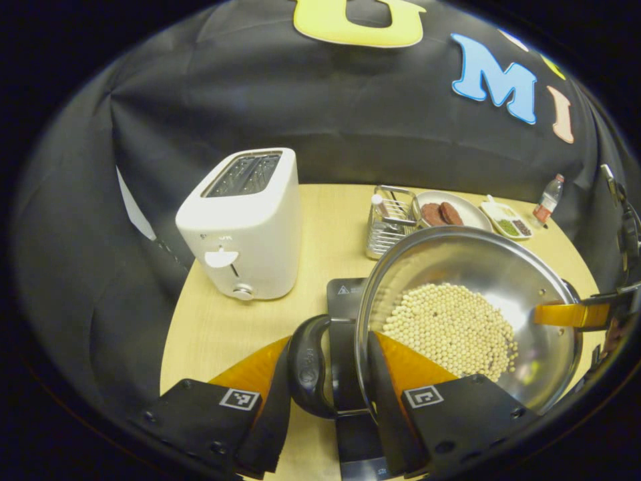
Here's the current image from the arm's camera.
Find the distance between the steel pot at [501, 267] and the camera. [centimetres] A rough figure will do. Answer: That's 20 centimetres.
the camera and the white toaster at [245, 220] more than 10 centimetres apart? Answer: yes
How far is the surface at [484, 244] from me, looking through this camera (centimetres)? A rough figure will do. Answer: I'd estimate 20 centimetres.
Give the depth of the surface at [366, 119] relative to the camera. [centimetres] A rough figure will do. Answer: Close to 41 centimetres.
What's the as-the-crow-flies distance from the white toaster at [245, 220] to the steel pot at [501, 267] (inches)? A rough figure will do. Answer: The distance is about 12 inches.
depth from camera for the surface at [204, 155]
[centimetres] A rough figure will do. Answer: Approximately 47 centimetres.
